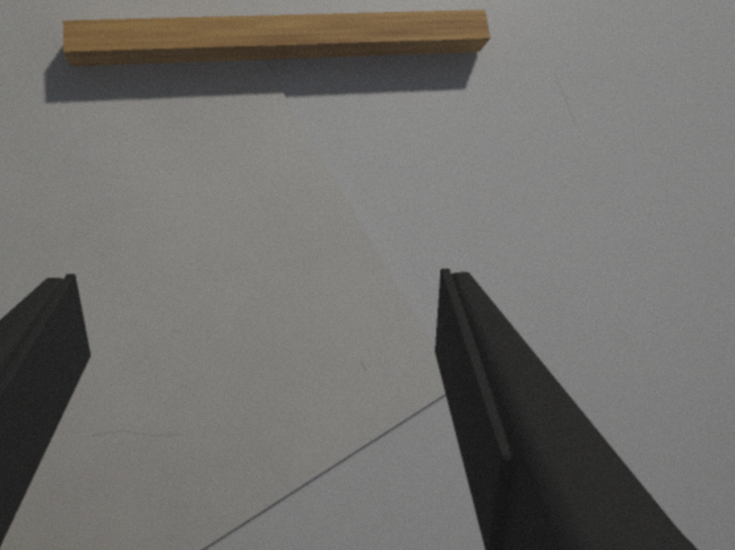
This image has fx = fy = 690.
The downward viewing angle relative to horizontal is 75°.
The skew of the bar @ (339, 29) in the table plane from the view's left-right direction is 7°.
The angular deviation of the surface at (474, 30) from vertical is 90°.
